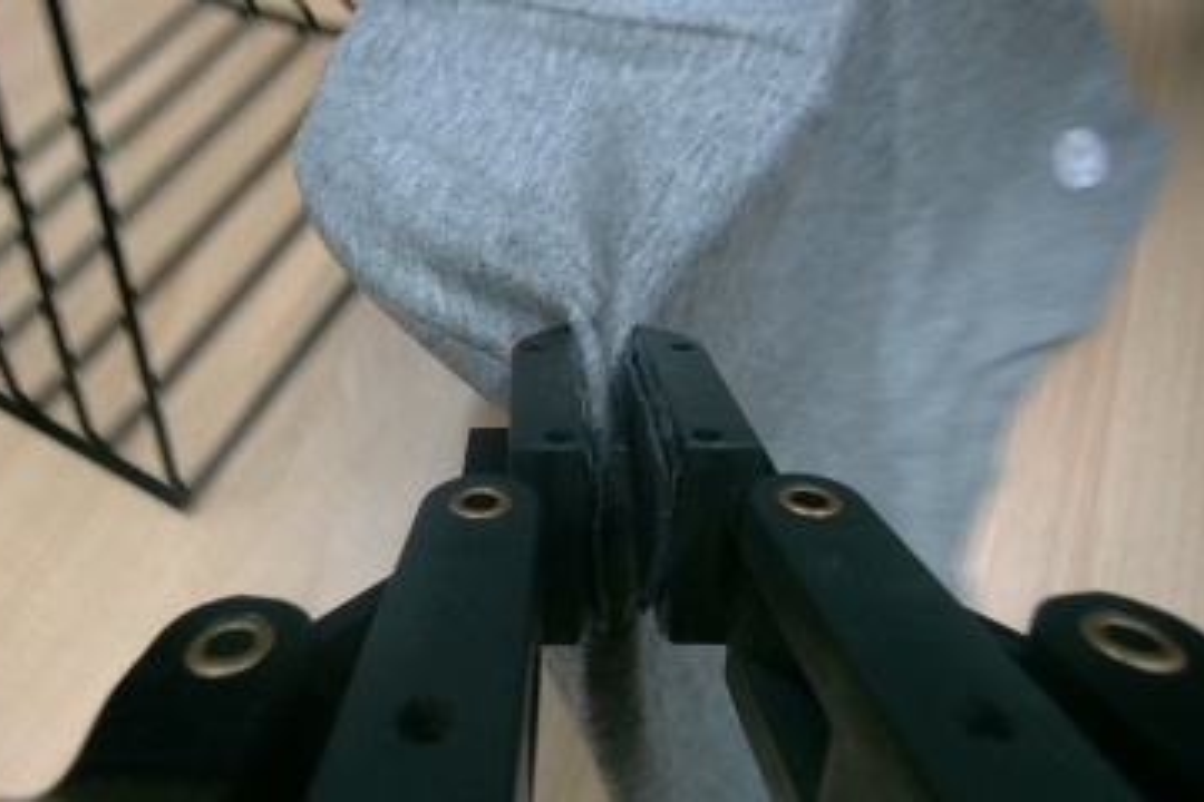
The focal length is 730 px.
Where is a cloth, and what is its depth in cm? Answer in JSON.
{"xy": [647, 205], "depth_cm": 13.1}
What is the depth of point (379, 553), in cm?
18.7
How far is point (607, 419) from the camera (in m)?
0.102
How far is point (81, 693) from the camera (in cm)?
17.5
